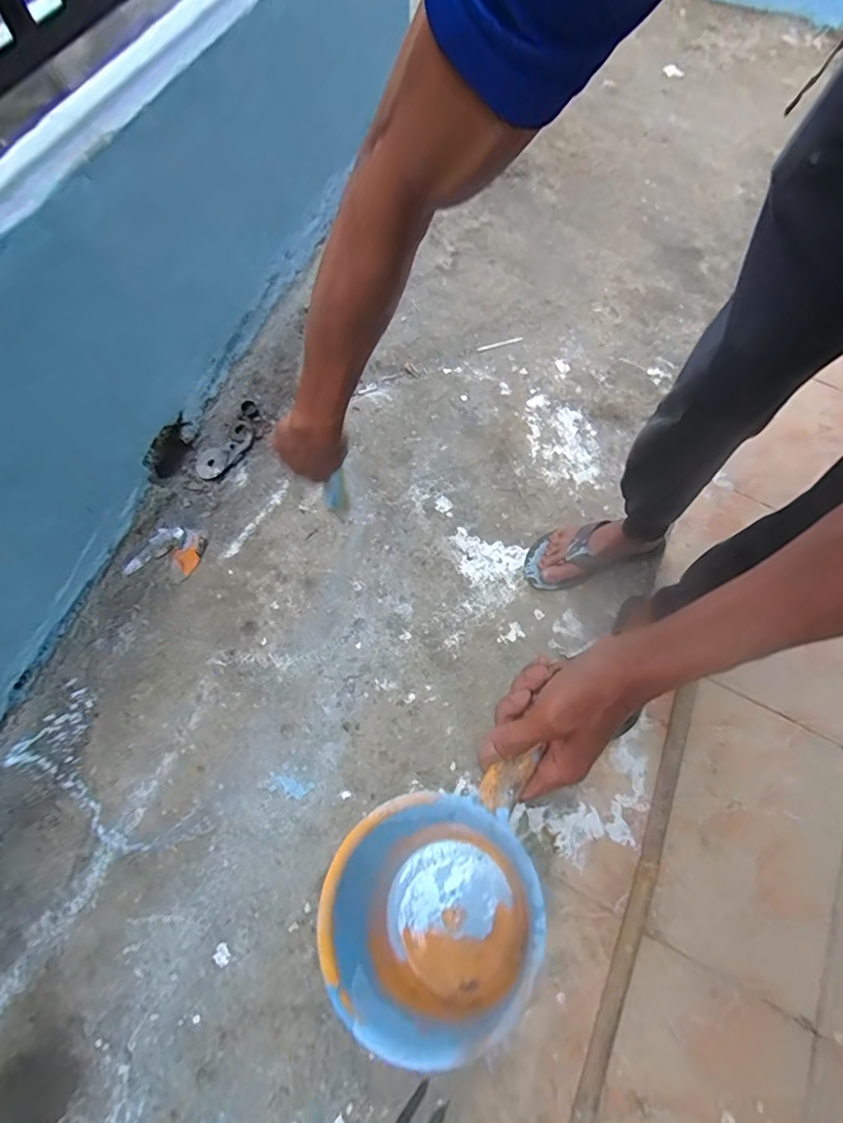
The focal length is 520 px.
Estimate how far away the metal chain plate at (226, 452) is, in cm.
106.9
